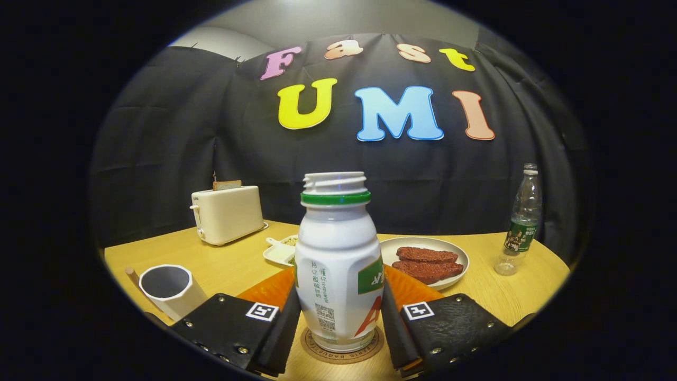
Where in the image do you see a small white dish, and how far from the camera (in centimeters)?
(279, 253), 35.5 centimeters

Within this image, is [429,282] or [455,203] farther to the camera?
[455,203]

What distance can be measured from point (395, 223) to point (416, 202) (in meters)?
0.124

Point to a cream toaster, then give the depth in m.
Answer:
(228, 212), 0.424 m

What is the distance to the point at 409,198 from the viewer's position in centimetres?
62.5

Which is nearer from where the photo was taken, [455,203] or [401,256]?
[401,256]

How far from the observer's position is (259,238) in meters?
0.464

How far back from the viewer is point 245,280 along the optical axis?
0.242 m

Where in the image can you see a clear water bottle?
[521,221]

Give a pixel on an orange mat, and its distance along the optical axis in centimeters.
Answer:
[267, 291], 9.0 centimeters

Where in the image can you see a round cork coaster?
(364,354)

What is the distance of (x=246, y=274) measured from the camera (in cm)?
26.2

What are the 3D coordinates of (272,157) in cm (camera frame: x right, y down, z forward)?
(-34.6, -22.3, 78.8)

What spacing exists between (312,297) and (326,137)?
27.70 inches

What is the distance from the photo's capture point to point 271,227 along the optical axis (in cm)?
58.7

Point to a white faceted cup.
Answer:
(168, 290)

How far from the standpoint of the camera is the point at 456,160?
54.8cm

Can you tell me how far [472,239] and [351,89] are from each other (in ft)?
2.644

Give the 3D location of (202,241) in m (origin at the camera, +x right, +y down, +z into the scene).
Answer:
(-0.433, 0.155, 0.389)

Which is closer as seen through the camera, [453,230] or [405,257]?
[405,257]

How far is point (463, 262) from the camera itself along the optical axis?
9.31 inches

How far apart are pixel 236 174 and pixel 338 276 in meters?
1.033

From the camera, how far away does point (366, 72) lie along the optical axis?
23.30 inches
